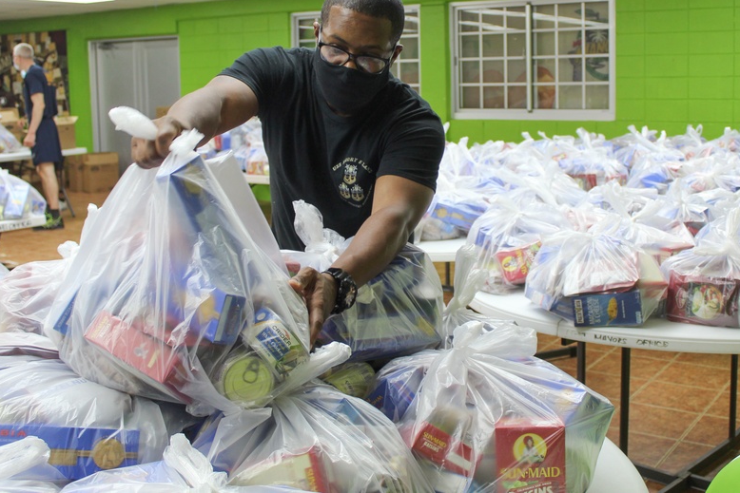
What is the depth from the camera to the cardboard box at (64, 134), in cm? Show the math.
Edges: (66, 115), (66, 149)
Actual size across the view ≈ 38.8 cm
Size in the image = 149 − 115 = 34 px
Focal length ≈ 790 px
Depth = focal length × actual size ÷ size in the image = 790 × 38.8 ÷ 34 = 901.5 cm
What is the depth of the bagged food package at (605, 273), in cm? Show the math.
Edges: (525, 282), (667, 282)
Actual size across the view ≈ 35.6 cm
Size in the image = 667 − 525 = 142 px
Depth = focal length × actual size ÷ size in the image = 790 × 35.6 ÷ 142 = 198.1 cm
